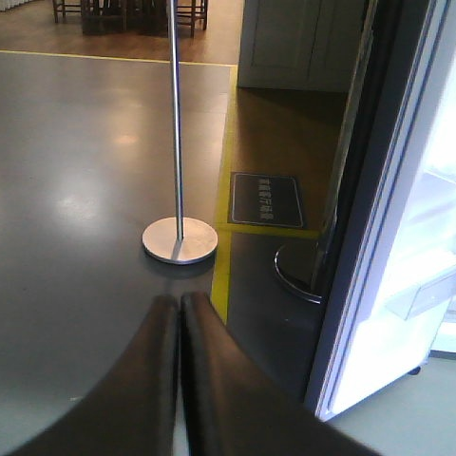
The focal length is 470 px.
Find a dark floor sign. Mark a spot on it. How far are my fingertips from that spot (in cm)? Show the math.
Where the fingertips would meet: at (178, 324), depth ~ 12.0 cm
Dark floor sign: at (263, 199), depth ~ 197.6 cm
Ahead = object depth - fingertip depth = 197.6 - 12.0 = 185.6 cm
Right of the fingertips ~ 36.1 cm
Down from the fingertips ~ -6.0 cm
Distance = sqrt(ahead**2 + right**2 + down**2) = sqrt(185.6**2 + 36.1**2 + (-6.0)**2) = 189.2 cm
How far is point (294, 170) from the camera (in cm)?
221.0
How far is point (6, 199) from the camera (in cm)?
196.2
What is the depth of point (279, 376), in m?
1.20
